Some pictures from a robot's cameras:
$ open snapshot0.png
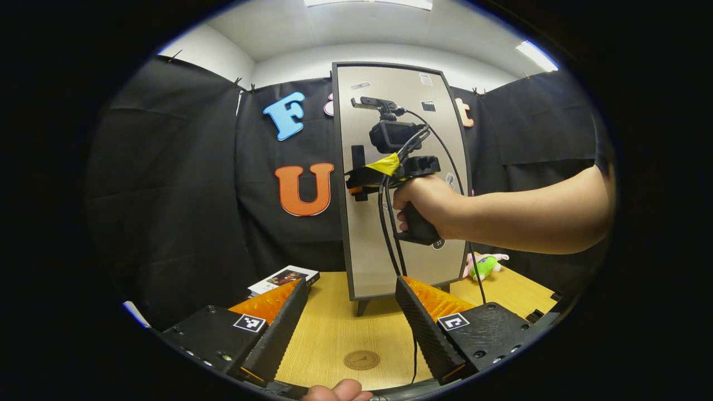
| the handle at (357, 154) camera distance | 39.1 cm. |
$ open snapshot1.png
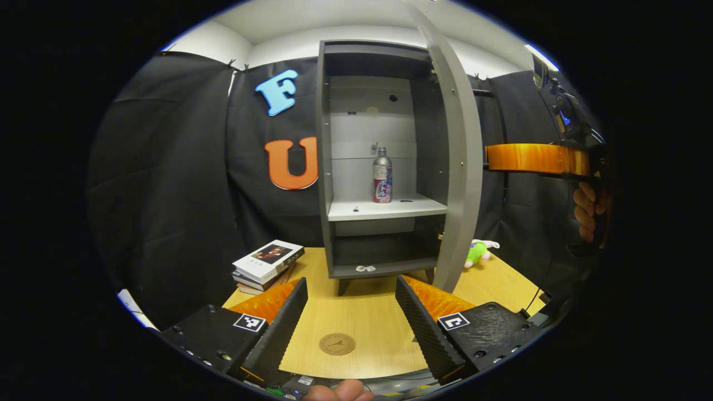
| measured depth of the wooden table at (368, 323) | 39.1 cm. |
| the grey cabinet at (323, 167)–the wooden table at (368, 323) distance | 48.6 cm. |
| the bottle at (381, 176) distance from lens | 52.4 cm. |
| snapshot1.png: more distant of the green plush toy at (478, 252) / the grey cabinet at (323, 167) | The green plush toy. |
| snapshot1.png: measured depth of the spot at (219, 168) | 71.3 cm. |
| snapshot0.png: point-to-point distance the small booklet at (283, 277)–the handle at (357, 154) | 54.5 cm. |
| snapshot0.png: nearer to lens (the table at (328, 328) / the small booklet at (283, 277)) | The table. |
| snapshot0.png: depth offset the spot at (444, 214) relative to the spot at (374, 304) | -34.2 cm. |
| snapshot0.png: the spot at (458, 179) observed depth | 41.8 cm. |
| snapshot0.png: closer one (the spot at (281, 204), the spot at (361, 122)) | The spot at (361, 122). |
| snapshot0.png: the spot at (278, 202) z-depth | 84.3 cm. |
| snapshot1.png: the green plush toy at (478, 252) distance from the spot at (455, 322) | 69.6 cm. |
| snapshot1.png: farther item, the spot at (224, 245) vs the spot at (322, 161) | The spot at (224, 245). |
